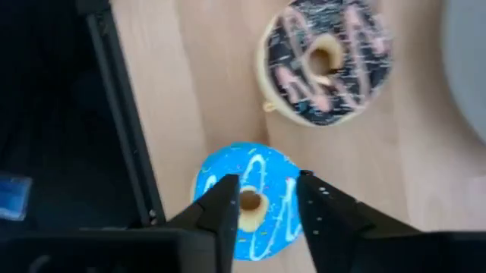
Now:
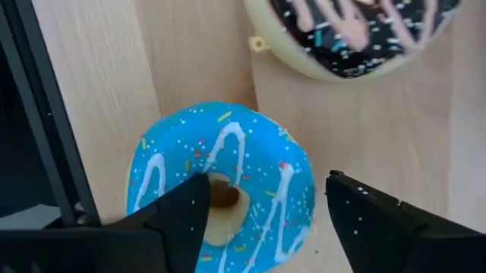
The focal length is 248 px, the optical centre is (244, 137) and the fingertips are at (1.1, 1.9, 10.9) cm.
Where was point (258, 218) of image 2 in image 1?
[274, 212]
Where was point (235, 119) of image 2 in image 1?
[258, 152]
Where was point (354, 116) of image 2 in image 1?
[332, 147]
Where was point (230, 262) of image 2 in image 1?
[258, 242]
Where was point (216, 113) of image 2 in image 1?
[247, 149]
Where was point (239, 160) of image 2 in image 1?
[262, 177]
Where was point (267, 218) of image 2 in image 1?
[280, 212]
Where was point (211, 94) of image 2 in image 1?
[240, 135]
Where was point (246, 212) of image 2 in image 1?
[266, 209]
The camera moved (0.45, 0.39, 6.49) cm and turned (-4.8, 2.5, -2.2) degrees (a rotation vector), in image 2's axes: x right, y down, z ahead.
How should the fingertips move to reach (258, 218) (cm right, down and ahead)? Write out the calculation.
In image 1: (274, 212)
Lens distortion: small
With the camera's turn undone = (274, 212) rotated by (4.8, -2.5, 2.2) degrees = (260, 190)
Disparity in y = 190 - 218 = -28 px
Pixels from centre = 190 - 137 = 53 px
Depth = (focal length × move down - pixels from centre × move ahead) / disparity = (248 × 0.39 - 53 × 6.49) / (-28) = (96.72 - 343.97) / (-28) = -247.25 / (-28) = 8.8 cm
Right of the camera = (x - centre x) × depth / focal length = (258 - 244) × 8.8 / 248 = 0.5 cm
Down from the camera = (y - centre y) × depth / focal length = (218 - 137) × 8.8 / 248 = 2.9 cm
From the fingertips = (right, down, depth) - fingertips = (0.5, 2.9, 8.8) - (1.1, 1.9, 10.9) = (-0.6, 1.0, -2.1) cm
Is that point where the fingertips would close? yes
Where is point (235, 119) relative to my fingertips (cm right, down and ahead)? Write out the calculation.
In image 1: (258, 152)
Lens distortion: small, but the parallax is too slight for a reliable depth
Estimated depth ≈ 9.0 cm
Right of the camera = (x - centre x) × depth / focal length = (235 - 244) × 9.0 / 248 = -0.3 cm
Down from the camera = (y - centre y) × depth / focal length = (119 - 137) × 9.0 / 248 = -0.7 cm
From the fingertips = (right, down, depth) - fingertips = (-0.3, -0.7, 9.0) - (1.1, 1.9, 10.9) = (-1.4, -2.6, -1.9) cm
Is that point where the fingertips would close? no
